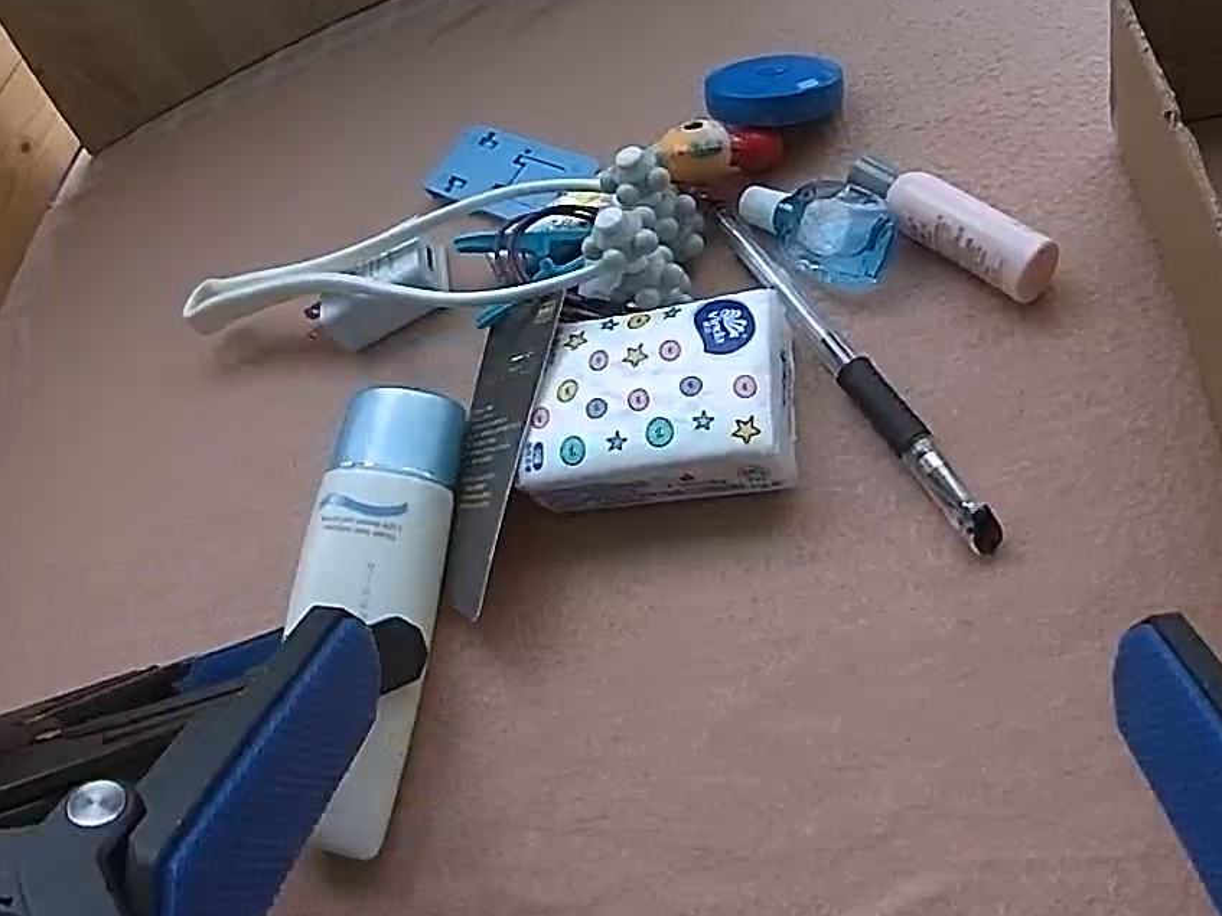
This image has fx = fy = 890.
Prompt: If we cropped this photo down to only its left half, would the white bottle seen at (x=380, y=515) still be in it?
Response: yes

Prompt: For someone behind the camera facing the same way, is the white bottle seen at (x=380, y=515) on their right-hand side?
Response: no

